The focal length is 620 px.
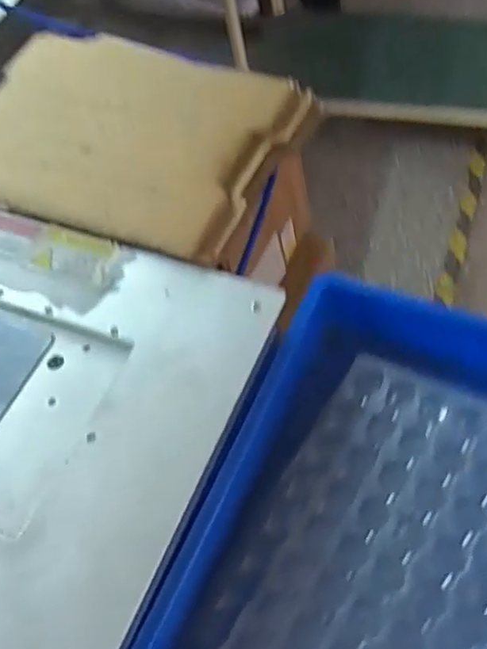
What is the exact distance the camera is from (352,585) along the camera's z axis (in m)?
0.476

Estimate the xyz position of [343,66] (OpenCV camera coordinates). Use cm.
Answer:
(31.5, -81.1, 185.9)

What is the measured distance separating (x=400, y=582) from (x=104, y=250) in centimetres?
39.0

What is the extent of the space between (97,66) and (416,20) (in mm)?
1406

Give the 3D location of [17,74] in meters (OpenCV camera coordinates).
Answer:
(-0.259, -0.293, 0.750)

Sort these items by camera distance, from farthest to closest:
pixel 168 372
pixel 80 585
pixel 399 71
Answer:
pixel 399 71 → pixel 168 372 → pixel 80 585

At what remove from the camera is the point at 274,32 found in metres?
1.874

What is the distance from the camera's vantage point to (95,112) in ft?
2.258

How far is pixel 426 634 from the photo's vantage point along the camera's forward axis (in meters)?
0.431

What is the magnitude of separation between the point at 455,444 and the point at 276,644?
207mm

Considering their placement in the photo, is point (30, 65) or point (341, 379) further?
point (30, 65)

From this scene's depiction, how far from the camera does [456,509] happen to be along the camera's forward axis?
46.9cm

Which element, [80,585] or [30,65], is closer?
[80,585]

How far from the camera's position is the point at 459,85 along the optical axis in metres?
1.779

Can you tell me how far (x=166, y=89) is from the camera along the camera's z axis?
695 millimetres

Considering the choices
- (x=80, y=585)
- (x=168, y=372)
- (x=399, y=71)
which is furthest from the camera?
(x=399, y=71)

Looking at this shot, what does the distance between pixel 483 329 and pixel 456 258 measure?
0.884m

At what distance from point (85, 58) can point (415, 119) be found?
40.54 inches

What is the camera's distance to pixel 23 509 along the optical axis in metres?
0.504

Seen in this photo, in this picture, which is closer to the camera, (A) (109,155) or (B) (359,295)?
(B) (359,295)

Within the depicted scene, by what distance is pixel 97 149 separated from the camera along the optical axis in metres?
0.660

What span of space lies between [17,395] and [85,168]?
0.245 m

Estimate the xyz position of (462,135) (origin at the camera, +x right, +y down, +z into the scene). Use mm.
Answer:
(568, -491, 1507)
